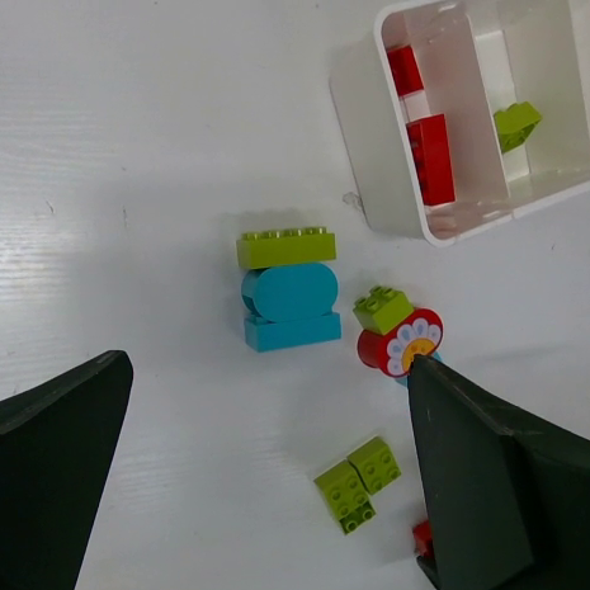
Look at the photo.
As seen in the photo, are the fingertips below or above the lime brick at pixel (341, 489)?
Above
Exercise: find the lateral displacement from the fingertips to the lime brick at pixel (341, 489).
5.3 cm right
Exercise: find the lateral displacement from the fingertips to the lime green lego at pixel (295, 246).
1.4 cm right
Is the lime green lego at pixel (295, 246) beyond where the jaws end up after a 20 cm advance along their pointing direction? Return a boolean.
False
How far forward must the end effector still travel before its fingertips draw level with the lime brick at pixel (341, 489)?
5.8 cm
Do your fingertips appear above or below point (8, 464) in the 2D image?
Above
